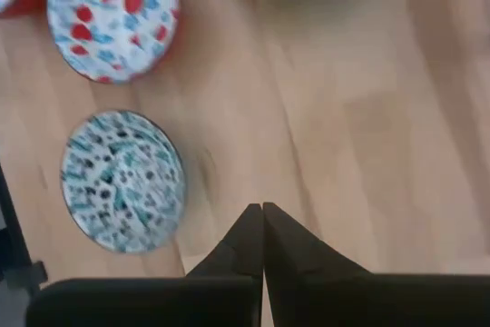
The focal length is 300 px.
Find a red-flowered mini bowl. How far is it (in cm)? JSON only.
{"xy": [112, 34], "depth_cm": 27.6}
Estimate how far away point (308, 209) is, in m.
0.267
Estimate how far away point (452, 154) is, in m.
0.235
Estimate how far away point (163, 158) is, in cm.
27.5
